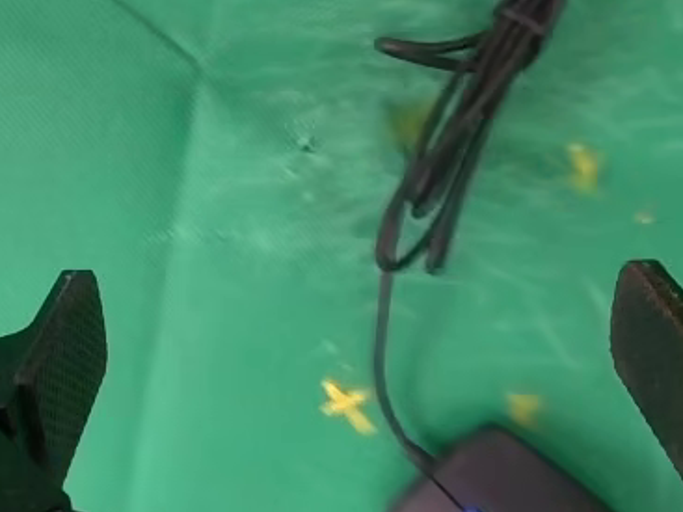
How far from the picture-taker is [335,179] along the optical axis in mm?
238

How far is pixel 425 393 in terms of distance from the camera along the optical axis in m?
0.267

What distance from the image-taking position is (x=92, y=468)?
0.256m

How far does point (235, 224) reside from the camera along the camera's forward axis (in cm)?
23.8

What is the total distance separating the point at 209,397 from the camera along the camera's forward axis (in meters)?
0.255

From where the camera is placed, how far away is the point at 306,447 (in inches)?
10.47

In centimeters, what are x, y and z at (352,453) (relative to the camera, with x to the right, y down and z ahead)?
(0.3, 6.5, 26.9)

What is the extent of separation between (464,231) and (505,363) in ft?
0.160

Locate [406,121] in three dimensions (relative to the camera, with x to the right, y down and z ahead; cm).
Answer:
(1.9, -3.9, 23.6)

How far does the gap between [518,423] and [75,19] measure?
7.40 inches

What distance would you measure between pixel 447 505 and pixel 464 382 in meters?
0.041

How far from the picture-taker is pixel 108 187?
0.751 feet

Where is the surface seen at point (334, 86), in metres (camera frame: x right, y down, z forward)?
(-0.002, -0.048, 0.230)

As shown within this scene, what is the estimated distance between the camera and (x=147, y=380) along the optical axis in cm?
25.0

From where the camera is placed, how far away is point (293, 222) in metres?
0.241

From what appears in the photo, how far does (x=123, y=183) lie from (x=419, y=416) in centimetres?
12.1

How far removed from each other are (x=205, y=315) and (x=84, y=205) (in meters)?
0.049

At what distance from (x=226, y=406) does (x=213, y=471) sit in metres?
0.024
